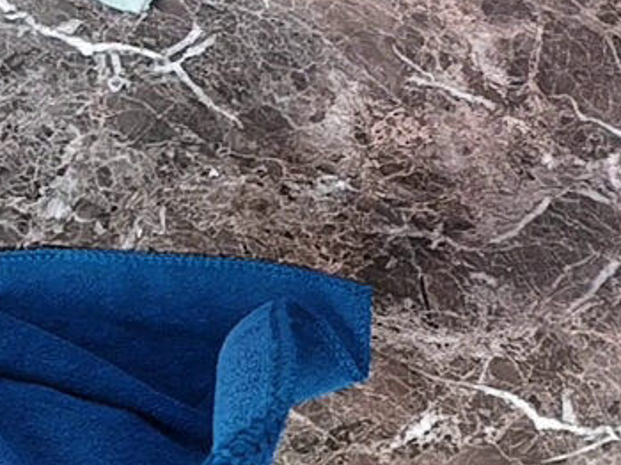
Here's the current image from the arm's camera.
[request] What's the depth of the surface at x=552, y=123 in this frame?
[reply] 308 mm
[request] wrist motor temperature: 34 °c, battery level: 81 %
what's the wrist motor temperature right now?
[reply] 34 °c
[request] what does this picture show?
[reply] a blue cloth with stitched edges lying on a brown marble-patterned surface with pale veins.
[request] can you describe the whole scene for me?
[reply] a blue cloth with a stitched edge sits in the lower left, with its corner curled over and some creases in it. the surface under it is brown with a marble look and whitish veins running through it. a bit of something pale pokes in at the top edge, and the right side is bare.
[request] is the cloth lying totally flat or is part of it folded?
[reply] partly folded over
